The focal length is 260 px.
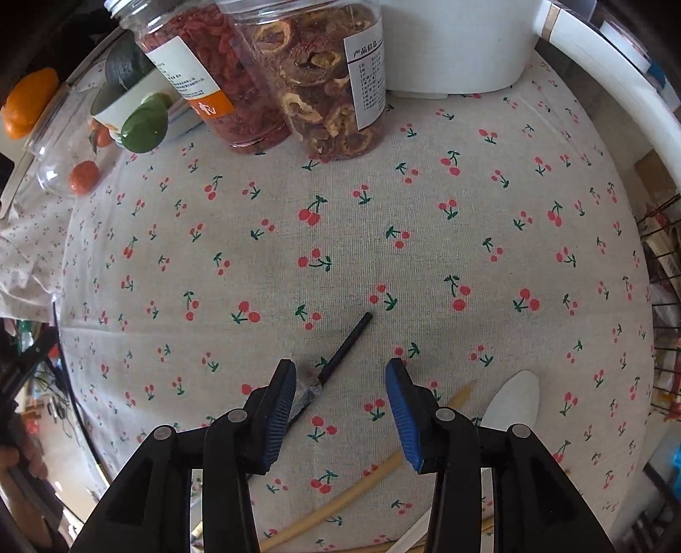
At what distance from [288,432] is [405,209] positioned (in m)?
0.13

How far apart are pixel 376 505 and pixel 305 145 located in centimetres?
21.1

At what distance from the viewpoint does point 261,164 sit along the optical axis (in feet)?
0.47

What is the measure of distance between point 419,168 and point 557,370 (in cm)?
14.1

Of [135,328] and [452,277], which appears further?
[135,328]

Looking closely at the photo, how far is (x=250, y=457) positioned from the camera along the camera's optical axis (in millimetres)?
63

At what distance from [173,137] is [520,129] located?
0.27 meters

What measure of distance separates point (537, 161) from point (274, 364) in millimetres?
207

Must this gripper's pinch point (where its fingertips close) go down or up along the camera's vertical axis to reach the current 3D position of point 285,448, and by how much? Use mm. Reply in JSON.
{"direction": "down", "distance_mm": 46}

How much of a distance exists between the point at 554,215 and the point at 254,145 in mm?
193

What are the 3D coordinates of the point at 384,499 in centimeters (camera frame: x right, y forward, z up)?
(2.4, 11.5, -11.2)

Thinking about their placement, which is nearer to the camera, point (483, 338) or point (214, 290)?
point (483, 338)

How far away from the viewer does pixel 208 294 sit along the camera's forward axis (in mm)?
139

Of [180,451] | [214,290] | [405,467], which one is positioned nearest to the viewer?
[180,451]

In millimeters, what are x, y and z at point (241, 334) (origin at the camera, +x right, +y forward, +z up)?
(-55, 134, -19)

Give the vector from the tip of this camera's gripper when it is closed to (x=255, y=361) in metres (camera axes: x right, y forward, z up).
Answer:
(-0.048, 0.002, 0.003)

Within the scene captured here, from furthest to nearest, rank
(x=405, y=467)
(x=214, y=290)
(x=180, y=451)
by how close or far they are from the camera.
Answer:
(x=214, y=290)
(x=405, y=467)
(x=180, y=451)

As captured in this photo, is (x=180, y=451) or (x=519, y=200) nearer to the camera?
(x=180, y=451)

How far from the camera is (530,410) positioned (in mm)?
109

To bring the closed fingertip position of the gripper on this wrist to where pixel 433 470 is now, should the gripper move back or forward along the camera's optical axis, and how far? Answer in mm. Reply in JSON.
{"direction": "back", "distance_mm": 65}

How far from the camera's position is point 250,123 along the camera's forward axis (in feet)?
0.39

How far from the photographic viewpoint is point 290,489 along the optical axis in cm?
12.2

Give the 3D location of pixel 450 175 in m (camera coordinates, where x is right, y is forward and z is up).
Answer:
(0.061, 0.128, 0.070)

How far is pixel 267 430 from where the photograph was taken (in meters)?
0.07

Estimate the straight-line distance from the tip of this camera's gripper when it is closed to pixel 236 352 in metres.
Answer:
0.06

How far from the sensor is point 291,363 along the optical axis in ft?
0.37

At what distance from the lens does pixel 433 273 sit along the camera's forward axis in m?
0.12
